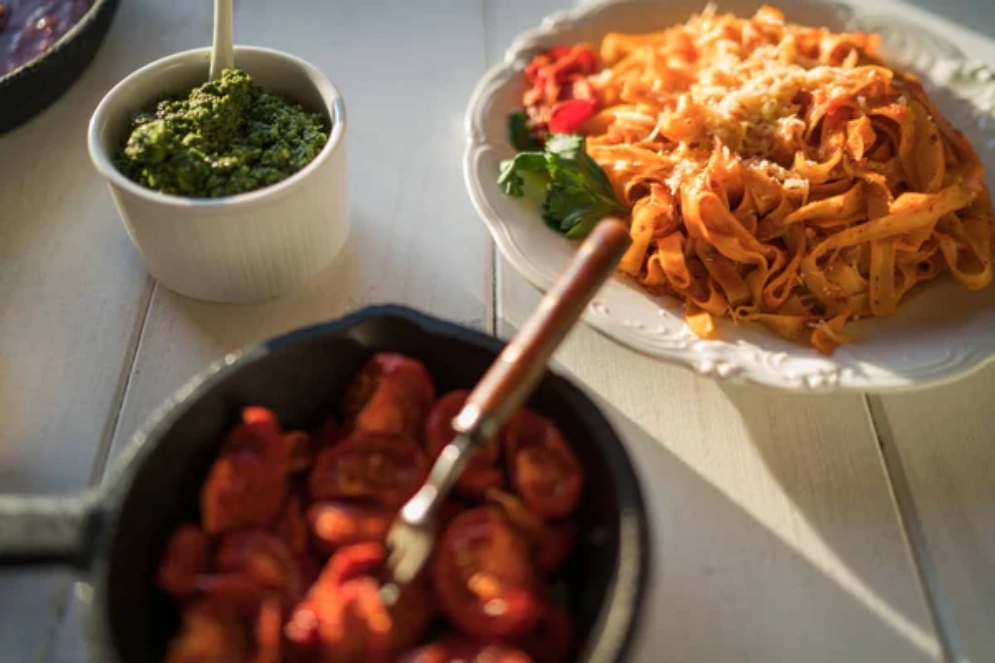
| Euclidean the white ceramic ramekin at (234, 222)–the halved tomato at (486, 577) (centimetres) | 16.6 |
| the halved tomato at (486, 577) z distance from camera (centimetres) | 40.2 |
| camera-nearest of the copper fork handle at (543, 333) and the white ceramic ramekin | copper fork handle |
| depth of the green pesto sauce at (221, 140) (centimetres) | 50.2 |
| the green pesto sauce at (221, 140)–the parsley leaf garnish at (564, 184) distance (centimetres) | 13.2 |
